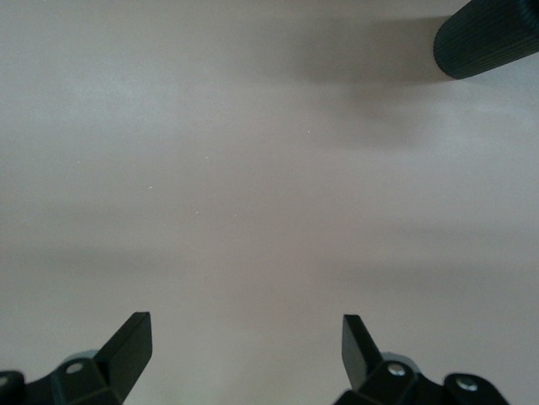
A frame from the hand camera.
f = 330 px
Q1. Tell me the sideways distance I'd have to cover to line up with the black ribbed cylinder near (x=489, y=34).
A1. 25.6 cm right

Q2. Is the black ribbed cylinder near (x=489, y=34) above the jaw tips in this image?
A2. yes

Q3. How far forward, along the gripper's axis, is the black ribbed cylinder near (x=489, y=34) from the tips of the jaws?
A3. ~22.1 cm

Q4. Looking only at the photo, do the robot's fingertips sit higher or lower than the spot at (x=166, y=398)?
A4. higher

